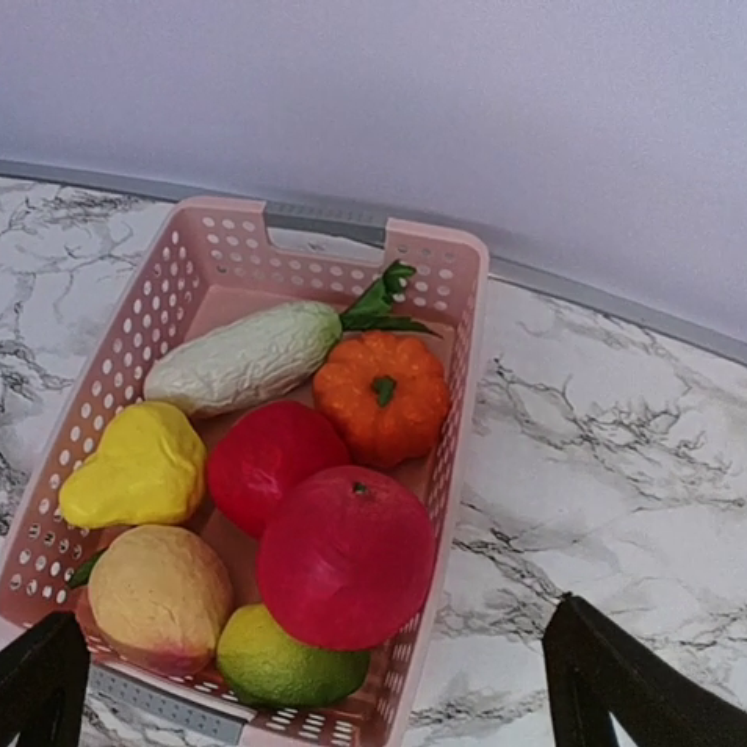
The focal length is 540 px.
To place the pink slotted plastic basket located at (212, 270) at the glossy red fruit located at (346, 552), the robot would have to move it horizontally to the right in the image.
Compared with the pink slotted plastic basket located at (212, 270), the glossy red fruit located at (346, 552) is, in distance from the camera, closer.
In image terms, the vertical direction the pink slotted plastic basket located at (212, 270) must move to reach the glossy red fruit located at (346, 552) is down.
